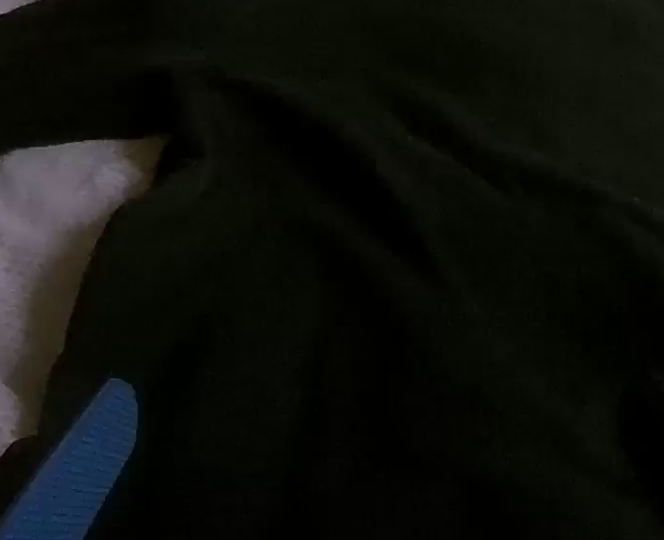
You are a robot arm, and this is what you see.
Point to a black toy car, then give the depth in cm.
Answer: I can't find the black toy car in this picture.
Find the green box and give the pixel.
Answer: This image doesn't seem to have a green box in it.
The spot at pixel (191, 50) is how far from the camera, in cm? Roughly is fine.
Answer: 27 cm
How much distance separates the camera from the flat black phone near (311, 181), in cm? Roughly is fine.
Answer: I can't see the flat black phone here.
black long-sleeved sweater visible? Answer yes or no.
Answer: Yes
